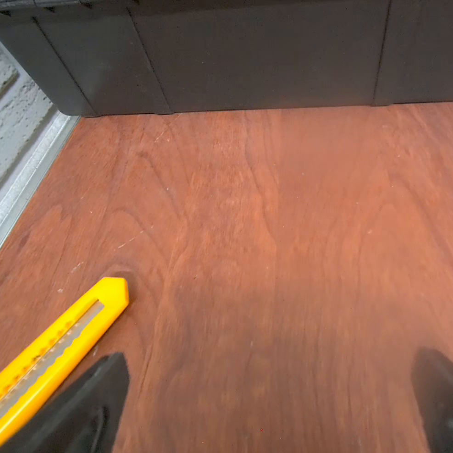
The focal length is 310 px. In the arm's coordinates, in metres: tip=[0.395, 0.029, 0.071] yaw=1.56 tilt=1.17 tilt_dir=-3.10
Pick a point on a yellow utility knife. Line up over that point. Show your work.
Yellow utility knife: pixel (39, 361)
Going straight down, the gripper lands at: (290, 401)
Gap right in the picture ≈ -0.135 m
Gap up in the picture ≈ 0.019 m
Picture right, in the arm's axes = (cos(yaw), sin(yaw)) = (cos(1.56), sin(1.56)) = (0.011, 1.000)
Picture up, in the arm's axes = (-sin(yaw), cos(yaw)) = (-1.000, 0.011)
Move = gap right × picture right + gap up × picture up = -0.135 × (0.011, 1.000) + 0.019 × (-1.000, 0.011) = (-0.020, -0.135) m
Target = tip + move = (0.395, 0.029) + (-0.020, -0.135) = (0.375, -0.106) m
Length of the move = √((-0.020)² + (-0.135)²) = 0.136 m
Lined up before the move (within 0.02 m)? 0.136 ≥ 0.02, so no
